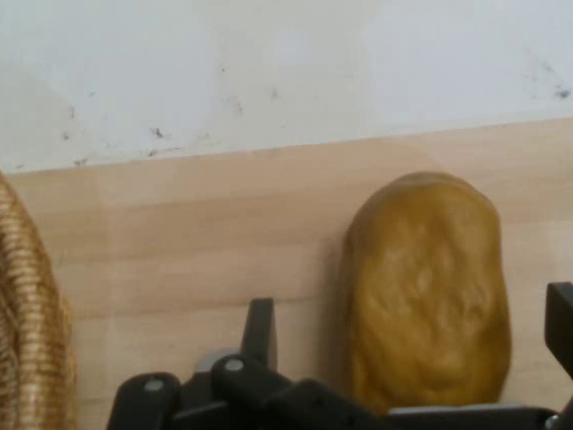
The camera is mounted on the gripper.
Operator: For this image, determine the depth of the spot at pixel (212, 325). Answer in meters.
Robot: 0.266 m.
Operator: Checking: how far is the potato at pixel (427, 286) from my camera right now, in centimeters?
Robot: 21.4 cm.
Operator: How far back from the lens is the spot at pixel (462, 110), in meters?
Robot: 0.293 m.
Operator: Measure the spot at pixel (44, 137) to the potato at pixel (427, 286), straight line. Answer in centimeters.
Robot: 20.2 cm.
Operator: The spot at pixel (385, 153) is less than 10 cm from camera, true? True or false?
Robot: False.
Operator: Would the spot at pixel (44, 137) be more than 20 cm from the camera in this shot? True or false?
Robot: True.
